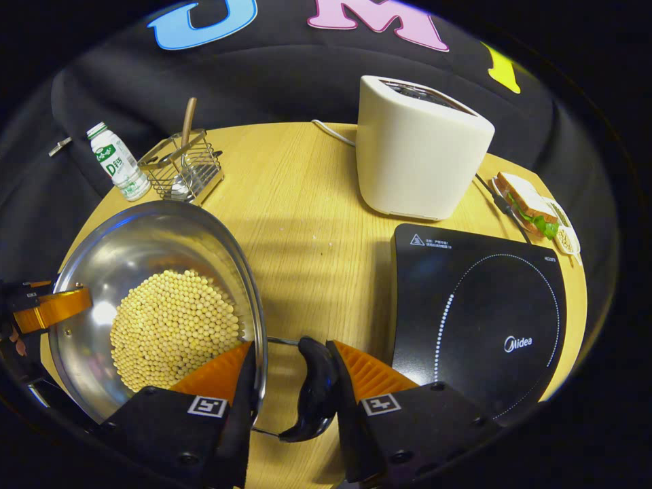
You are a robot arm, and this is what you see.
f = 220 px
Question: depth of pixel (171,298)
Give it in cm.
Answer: Maybe 17.0 centimetres.

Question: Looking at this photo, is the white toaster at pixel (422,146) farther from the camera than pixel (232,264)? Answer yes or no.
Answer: Yes

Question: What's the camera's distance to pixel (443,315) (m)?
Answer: Around 0.147 metres.

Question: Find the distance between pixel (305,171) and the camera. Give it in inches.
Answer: Roughly 12.7 inches.

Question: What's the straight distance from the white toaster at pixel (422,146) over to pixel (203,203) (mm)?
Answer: Around 293 millimetres.

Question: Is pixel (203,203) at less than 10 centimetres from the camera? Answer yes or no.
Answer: No

